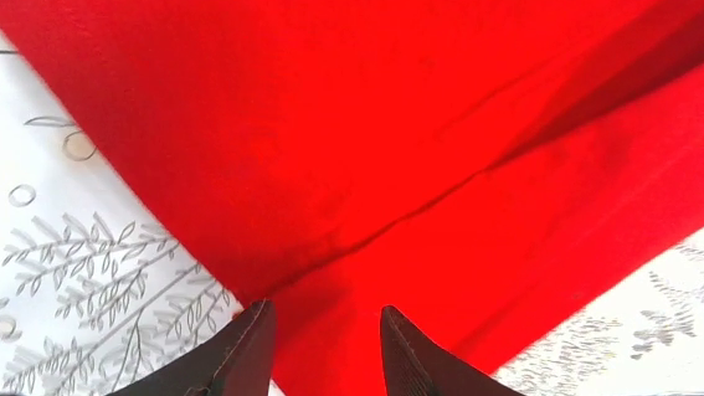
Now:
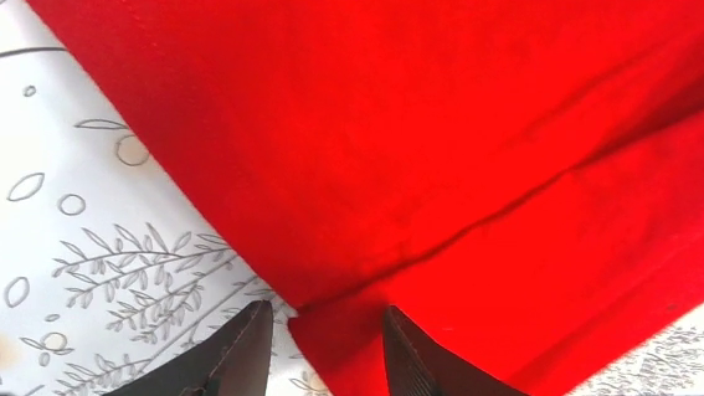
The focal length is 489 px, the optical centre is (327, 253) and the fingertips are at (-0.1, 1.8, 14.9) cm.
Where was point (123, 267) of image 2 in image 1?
[70, 255]
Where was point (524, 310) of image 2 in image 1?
[446, 298]
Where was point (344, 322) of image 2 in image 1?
[284, 310]
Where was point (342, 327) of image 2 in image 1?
[279, 314]
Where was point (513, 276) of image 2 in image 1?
[435, 266]
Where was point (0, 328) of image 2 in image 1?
out of view
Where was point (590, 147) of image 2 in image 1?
[497, 151]
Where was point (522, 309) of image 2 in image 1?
[444, 297]
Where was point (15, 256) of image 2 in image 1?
out of view
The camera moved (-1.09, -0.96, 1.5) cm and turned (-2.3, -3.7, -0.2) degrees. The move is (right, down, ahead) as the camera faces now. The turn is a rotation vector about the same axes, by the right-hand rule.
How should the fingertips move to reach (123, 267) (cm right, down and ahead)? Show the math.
Same point in image 1: (70, 255)
Lens distortion: small
Without the rotation = (70, 255) rotated by (2.3, 3.7, 0.2) degrees = (109, 235)
Shift in y = 235 - 267 = -32 px
Pixels from centre = 235 - 253 = -18 px
Depth = (focal length · move down - pixels from centre · move ahead) / shift = (489 · (-0.96) - (-18) · 1.5) / (-32) = (-469.44 - (-27)) / (-32) = -442.44 / (-32) = 13.8 cm
Right of the camera = (x - centre x) · depth / focal length = (123 - 327) · 13.8 / 489 = -5.8 cm
Down from the camera = (y - centre y) · depth / focal length = (267 - 253) · 13.8 / 489 = 0.4 cm
From the fingertips = (right, down, depth) - fingertips = (-5.8, 0.4, 13.8) - (-0.1, 1.8, 14.9) = (-5.7, -1.4, -1.1) cm
Between the fingers? no
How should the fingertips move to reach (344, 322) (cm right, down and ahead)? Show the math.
Same point in image 1: (284, 310)
Lens distortion: small
Without the rotation = (284, 310) rotated by (2.3, 3.7, 0.2) degrees = (316, 290)
Shift in y = 290 - 322 = -32 px
Pixels from centre = 290 - 253 = 37 px
Depth = (focal length · move down - pixels from centre · move ahead) / shift = (489 · (-0.96) - 37 · 1.5) / (-32) = (-469.44 - 55.5) / (-32) = -524.94 / (-32) = 16.4 cm
Right of the camera = (x - centre x) · depth / focal length = (344 - 327) · 16.4 / 489 = 0.6 cm
Down from the camera = (y - centre y) · depth / focal length = (322 - 253) · 16.4 / 489 = 2.3 cm
From the fingertips = (right, down, depth) - fingertips = (0.6, 2.3, 16.4) - (-0.1, 1.8, 14.9) = (0.7, 0.5, 1.5) cm
Between the fingers? maybe
